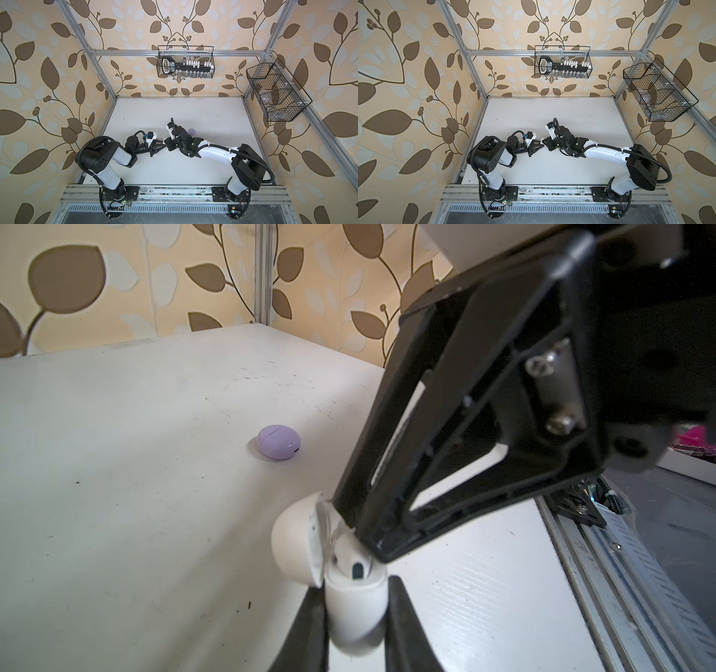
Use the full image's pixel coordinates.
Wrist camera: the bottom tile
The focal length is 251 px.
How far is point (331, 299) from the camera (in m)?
0.709
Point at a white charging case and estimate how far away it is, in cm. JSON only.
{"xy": [357, 612], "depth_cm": 7.3}
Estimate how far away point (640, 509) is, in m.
0.393
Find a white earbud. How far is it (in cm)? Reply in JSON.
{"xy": [352, 561], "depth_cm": 7.8}
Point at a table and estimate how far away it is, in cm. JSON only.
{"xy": [117, 476], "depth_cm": 22.4}
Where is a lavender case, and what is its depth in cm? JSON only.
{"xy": [277, 447], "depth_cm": 28.1}
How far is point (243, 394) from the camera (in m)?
0.391
